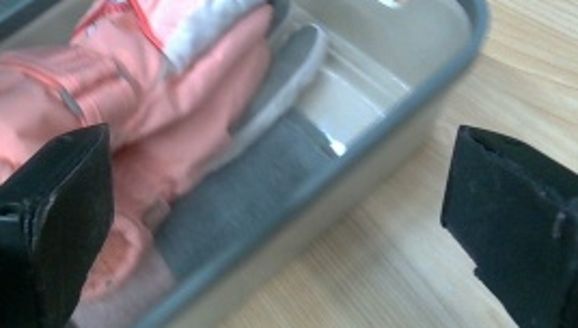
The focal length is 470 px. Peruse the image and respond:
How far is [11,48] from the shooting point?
0.818 feet

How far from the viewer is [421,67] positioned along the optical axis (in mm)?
268

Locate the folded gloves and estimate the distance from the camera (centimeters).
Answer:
[130, 78], 17.5 centimeters

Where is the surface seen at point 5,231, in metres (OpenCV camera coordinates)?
(-0.037, 0.009, 0.058)

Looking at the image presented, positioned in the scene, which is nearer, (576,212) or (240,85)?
(576,212)

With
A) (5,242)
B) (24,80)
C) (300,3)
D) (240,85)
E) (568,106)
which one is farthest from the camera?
(300,3)

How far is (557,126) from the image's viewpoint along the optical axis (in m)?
0.274

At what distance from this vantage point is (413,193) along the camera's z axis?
0.865 feet

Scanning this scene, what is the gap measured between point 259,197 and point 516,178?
0.171 meters

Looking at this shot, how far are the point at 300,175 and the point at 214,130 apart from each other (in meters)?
0.054

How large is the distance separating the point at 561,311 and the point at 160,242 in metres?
0.193

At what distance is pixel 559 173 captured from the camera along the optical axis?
80 millimetres

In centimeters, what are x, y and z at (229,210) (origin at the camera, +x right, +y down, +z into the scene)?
(-3.1, 2.3, 24.0)

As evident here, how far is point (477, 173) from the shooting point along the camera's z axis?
90mm

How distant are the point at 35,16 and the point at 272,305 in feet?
0.679

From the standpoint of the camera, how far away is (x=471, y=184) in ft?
0.300

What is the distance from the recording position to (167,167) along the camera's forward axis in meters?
0.212

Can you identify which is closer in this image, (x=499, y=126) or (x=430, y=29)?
(x=430, y=29)
